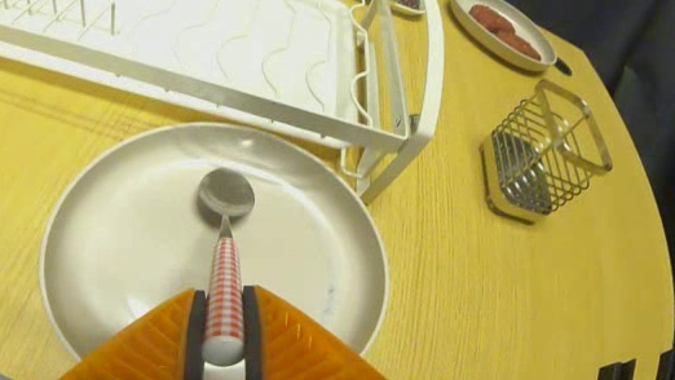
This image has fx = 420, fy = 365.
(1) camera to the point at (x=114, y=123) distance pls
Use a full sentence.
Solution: In this image, the depth of the point at (x=114, y=123) is roughly 11.0 inches.
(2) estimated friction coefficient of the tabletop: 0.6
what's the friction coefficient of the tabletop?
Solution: about 0.6
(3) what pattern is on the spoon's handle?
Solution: red and white checks
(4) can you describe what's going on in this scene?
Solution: an orange-fingered gripper is holding a spoon over a big pale plate on a yellowish wooden table. a white rack sits just behind the plate, and a metal wire basket is off to the right. near the top there's also a pale dish with some reddish items in it.
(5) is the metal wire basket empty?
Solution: yes, it looks empty
